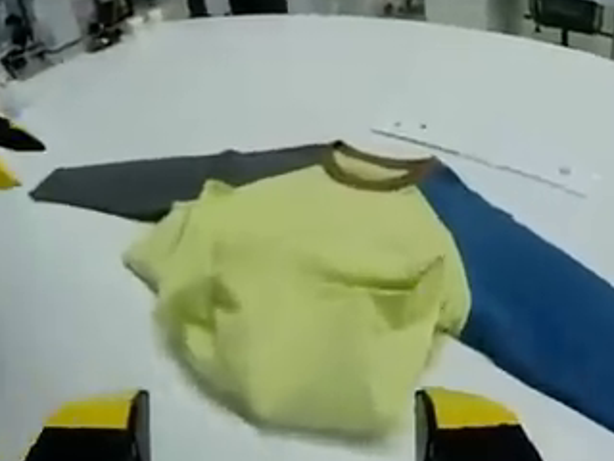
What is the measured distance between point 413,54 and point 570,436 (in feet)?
2.43

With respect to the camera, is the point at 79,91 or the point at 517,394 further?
the point at 79,91

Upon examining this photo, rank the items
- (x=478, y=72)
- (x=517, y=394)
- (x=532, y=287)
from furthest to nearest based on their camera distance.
1. (x=478, y=72)
2. (x=532, y=287)
3. (x=517, y=394)

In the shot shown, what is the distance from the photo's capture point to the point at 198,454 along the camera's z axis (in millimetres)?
237

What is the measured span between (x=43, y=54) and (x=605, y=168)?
626.8cm

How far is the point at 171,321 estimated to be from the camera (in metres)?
0.29

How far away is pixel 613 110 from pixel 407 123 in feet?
1.22

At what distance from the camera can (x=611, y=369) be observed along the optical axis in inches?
8.87

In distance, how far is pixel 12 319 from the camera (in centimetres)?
34.6

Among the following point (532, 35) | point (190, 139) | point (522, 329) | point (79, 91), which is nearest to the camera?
point (522, 329)

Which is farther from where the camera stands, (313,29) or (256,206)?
(313,29)

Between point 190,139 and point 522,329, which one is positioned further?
point 190,139

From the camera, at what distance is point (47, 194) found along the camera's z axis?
53.3cm

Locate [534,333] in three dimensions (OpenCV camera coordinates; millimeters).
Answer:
(172, 78, 266)

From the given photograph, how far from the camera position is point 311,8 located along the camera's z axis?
276.8 centimetres

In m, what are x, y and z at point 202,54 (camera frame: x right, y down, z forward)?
(-0.272, -0.464, 0.978)

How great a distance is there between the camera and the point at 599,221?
34.0cm

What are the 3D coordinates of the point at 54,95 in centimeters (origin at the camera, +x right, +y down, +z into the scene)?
(-76.7, -41.2, 101.9)

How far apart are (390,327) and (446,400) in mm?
184

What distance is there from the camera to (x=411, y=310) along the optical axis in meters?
0.28

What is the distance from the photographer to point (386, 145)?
19.51 inches

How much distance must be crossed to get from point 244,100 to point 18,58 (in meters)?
5.52

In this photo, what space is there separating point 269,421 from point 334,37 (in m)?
0.89
